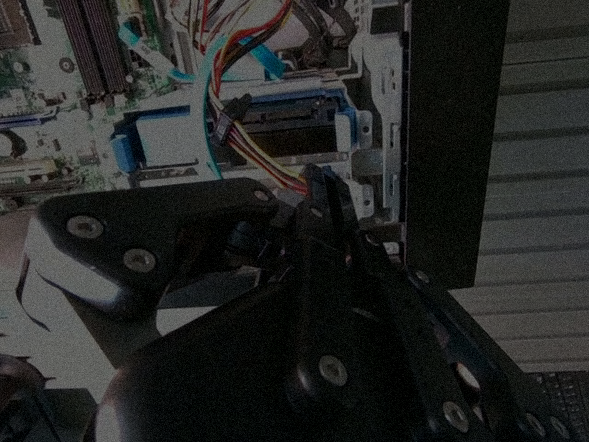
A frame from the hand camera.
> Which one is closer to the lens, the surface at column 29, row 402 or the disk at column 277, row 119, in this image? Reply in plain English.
Of the surface at column 29, row 402 and the disk at column 277, row 119, nearest the camera position is the disk at column 277, row 119.
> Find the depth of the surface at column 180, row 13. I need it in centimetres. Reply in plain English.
The surface at column 180, row 13 lies at roughly 27.0 centimetres from the camera.
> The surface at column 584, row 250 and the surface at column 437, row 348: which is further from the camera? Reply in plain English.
Of the surface at column 584, row 250 and the surface at column 437, row 348, the one sitting further away is the surface at column 584, row 250.
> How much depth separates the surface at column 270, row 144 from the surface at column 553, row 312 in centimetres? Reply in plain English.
The camera's distance to the surface at column 553, row 312 is greater than its distance to the surface at column 270, row 144 by 23.2 centimetres.
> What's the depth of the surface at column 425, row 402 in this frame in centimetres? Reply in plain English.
Seen from the camera, the surface at column 425, row 402 lies at a depth of 6.9 centimetres.
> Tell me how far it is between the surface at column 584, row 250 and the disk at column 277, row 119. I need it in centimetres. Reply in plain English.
As the crow flies, the surface at column 584, row 250 to the disk at column 277, row 119 is 37.5 centimetres.
